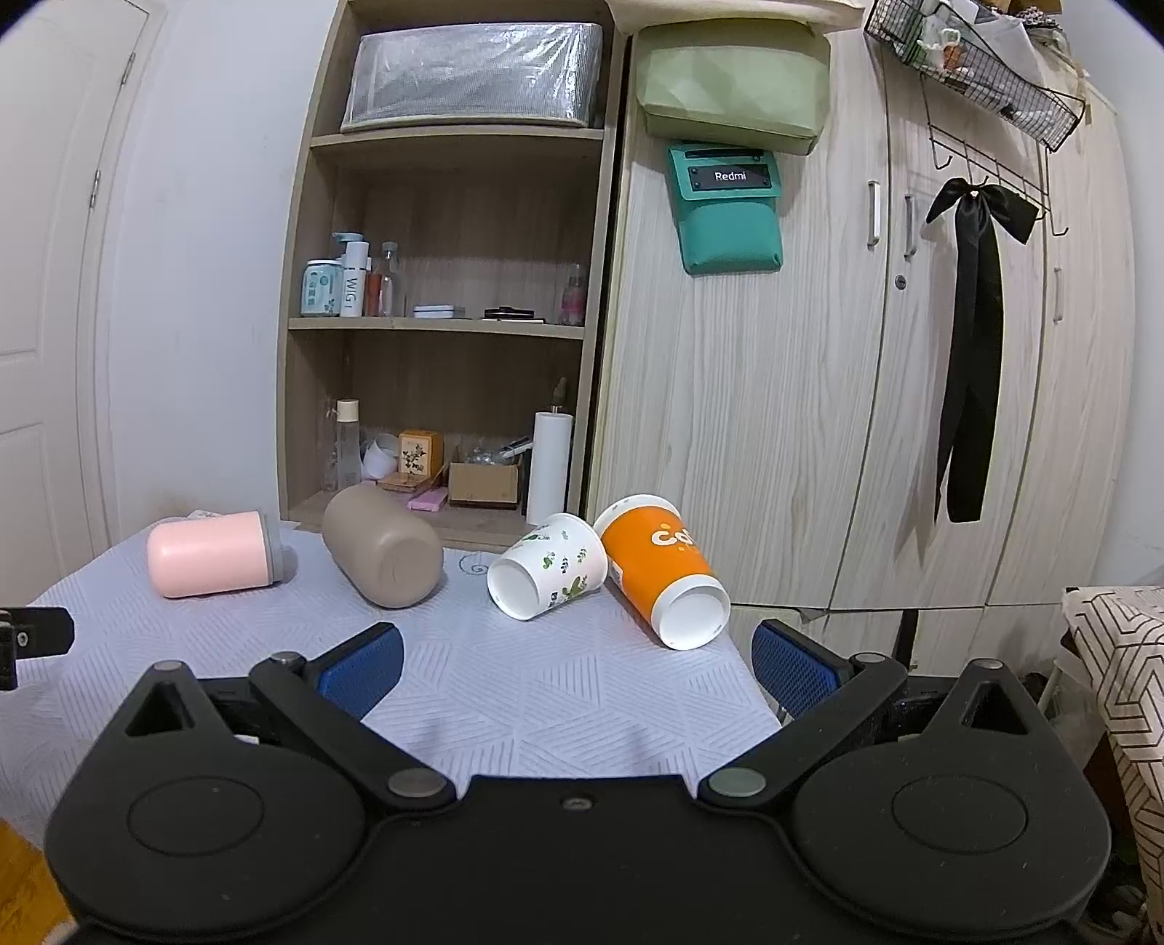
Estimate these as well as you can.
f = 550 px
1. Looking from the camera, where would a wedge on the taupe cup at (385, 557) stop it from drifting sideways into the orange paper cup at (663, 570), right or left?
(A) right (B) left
(A) right
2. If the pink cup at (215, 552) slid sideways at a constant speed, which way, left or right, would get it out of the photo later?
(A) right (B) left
(A) right
